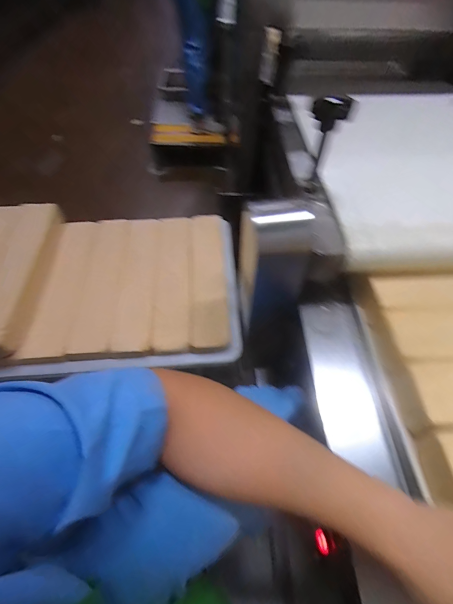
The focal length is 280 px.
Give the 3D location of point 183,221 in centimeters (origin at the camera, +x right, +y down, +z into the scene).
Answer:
(-10.4, -19.4, 68.0)

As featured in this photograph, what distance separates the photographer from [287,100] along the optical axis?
661 millimetres

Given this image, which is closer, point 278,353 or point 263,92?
point 278,353

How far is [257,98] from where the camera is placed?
0.822 m

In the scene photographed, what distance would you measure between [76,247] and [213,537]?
589 mm

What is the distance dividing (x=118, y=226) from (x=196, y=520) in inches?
24.11

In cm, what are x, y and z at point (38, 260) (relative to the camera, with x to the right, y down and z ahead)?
(-40.3, -9.0, 60.3)

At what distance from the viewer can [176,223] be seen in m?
0.679

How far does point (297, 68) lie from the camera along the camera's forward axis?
721 mm

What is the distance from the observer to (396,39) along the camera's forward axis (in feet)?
2.340

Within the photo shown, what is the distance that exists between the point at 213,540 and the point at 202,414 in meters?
0.126

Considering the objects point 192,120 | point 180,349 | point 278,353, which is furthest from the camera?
point 192,120

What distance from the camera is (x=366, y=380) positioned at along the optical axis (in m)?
0.402

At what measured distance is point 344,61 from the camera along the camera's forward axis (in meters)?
0.735

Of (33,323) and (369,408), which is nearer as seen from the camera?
(369,408)

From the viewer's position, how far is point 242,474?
0.224 m

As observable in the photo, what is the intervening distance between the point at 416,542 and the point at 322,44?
0.961m

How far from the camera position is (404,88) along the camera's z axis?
711mm

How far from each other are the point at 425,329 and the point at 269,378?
353 millimetres

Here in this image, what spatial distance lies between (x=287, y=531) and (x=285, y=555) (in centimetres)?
5.9

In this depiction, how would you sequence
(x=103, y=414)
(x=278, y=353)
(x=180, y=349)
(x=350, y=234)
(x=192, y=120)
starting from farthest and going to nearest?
(x=192, y=120) > (x=278, y=353) > (x=180, y=349) > (x=350, y=234) > (x=103, y=414)

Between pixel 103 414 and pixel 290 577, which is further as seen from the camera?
pixel 290 577

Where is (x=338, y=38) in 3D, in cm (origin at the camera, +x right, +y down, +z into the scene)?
(27.9, -65.5, 69.8)
